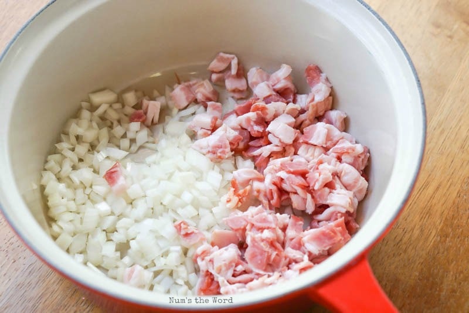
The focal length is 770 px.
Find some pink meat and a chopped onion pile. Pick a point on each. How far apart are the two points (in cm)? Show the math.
Pink meat: pixel (325, 238), depth ≈ 46.0 cm
Chopped onion pile: pixel (145, 198), depth ≈ 51.1 cm
Offset in the image plane ≈ 11.5 cm
Depth offset = 51.1 - 46.0 = 5.1 cm
Distance = √(offset in the image plane² + depth offset²) = √(11.5² + 5.1²) = 12.6 cm
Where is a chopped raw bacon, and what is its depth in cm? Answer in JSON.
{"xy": [278, 178], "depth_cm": 49.5}
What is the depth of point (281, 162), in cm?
50.5
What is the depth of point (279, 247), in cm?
46.7
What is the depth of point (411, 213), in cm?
50.0
